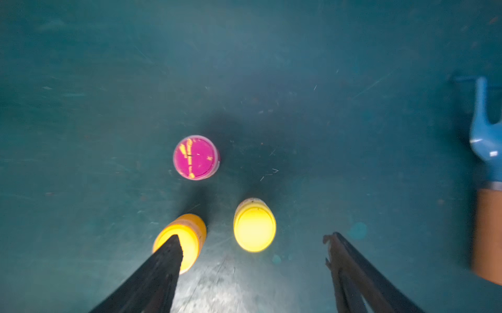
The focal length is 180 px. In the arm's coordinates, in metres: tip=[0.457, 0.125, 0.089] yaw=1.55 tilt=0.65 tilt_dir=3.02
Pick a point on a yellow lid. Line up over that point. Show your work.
Yellow lid: at (253, 221)
Where the gripper would land: (247, 227)
Error right in the picture ≈ 0.005 m
Error up in the picture ≈ 0.004 m
Picture right, in the arm's axes = (cos(yaw), sin(yaw)) = (cos(1.55), sin(1.55)) = (0.021, 1.000)
Picture up, in the arm's axes = (-sin(yaw), cos(yaw)) = (-1.000, 0.021)
Move = error right × picture right + error up × picture up = 0.005 × (0.021, 1.000) + 0.004 × (-1.000, 0.021) = (-0.004, 0.005) m
New position = tip + move = (0.457, 0.125) + (-0.004, 0.005) = (0.453, 0.130) m
Distance to move = √((-0.004)² + 0.005²) = 0.006 m
Lined up already (within 0.02 m)? 0.006 < 0.02, so yes
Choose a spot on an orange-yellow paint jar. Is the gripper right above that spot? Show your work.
Orange-yellow paint jar: at (187, 226)
Where the gripper would land: (247, 227)
Error right in the picture ≈ -0.047 m
Error up in the picture ≈ 0.000 m
Picture right, in the arm's axes = (cos(yaw), sin(yaw)) = (cos(1.55), sin(1.55)) = (0.021, 1.000)
Picture up, in the arm's axes = (-sin(yaw), cos(yaw)) = (-1.000, 0.021)
Move = error right × picture right + error up × picture up = -0.047 × (0.021, 1.000) + 0.000 × (-1.000, 0.021) = (-0.001, -0.047) m
New position = tip + move = (0.457, 0.125) + (-0.001, -0.047) = (0.456, 0.078) m
Distance to move = √((-0.001)² + (-0.047)²) = 0.047 m
Lined up (within 0.02 m)? 0.047 ≥ 0.02, so no
